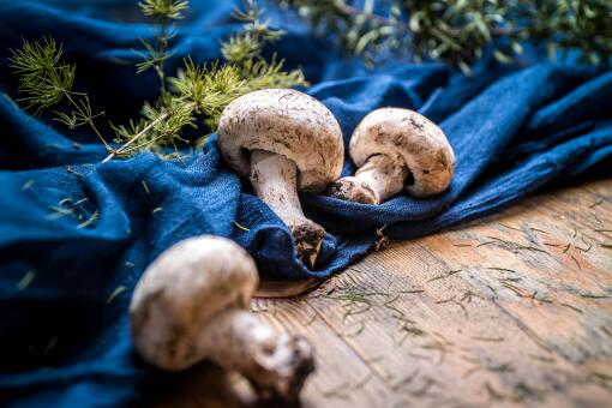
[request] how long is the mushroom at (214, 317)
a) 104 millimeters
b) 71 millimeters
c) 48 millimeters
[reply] b
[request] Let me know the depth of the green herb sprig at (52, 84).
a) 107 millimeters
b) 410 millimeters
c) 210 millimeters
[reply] b
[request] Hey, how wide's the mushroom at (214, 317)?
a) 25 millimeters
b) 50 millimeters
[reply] b
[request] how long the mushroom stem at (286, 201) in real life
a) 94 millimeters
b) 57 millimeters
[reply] b
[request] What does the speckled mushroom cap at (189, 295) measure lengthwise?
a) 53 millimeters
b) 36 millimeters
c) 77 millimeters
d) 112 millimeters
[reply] a
